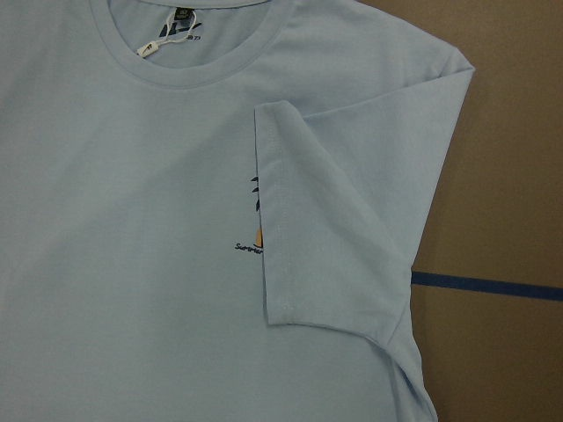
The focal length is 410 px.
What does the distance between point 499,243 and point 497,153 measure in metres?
0.07

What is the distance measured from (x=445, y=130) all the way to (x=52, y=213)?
1.123 feet

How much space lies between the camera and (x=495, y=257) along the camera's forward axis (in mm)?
316

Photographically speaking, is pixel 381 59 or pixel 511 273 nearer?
pixel 511 273

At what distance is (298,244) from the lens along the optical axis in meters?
0.33

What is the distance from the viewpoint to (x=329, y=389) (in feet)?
1.05

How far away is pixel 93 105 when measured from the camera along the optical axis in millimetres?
364

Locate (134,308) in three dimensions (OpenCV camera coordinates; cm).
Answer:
(-12.5, 8.3, 34.3)

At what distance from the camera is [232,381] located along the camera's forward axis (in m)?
0.33

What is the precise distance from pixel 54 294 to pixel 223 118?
0.692 ft

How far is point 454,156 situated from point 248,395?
253 millimetres

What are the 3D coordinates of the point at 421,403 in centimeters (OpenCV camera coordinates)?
(10.6, 14.7, 30.9)

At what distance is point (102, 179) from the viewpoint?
1.167 feet

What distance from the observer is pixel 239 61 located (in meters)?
0.35

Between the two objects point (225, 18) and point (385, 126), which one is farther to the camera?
point (225, 18)

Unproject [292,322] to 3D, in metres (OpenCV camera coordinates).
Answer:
(0.008, 0.090, 0.324)

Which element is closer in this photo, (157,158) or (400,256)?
(400,256)

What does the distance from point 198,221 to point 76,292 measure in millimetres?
122

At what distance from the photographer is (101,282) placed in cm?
34.8

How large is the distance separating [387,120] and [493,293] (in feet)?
0.52

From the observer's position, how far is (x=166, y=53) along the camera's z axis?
362 mm
